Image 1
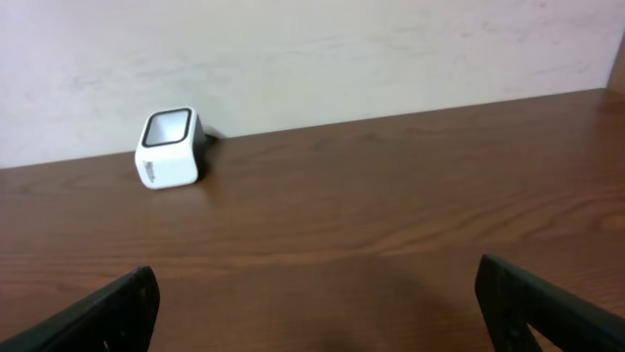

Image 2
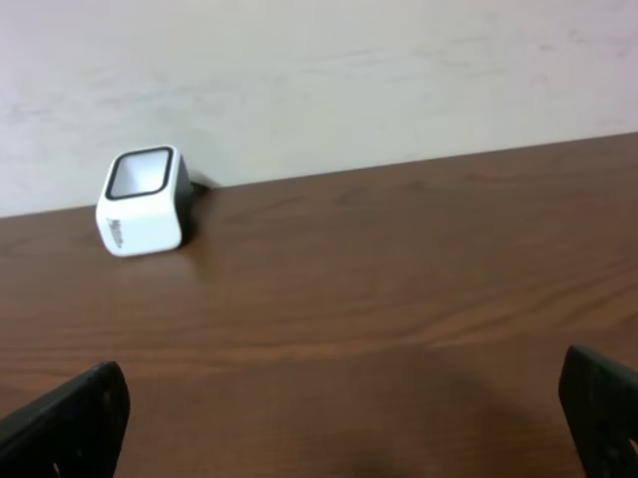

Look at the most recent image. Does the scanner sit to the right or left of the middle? left
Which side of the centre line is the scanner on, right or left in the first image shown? left
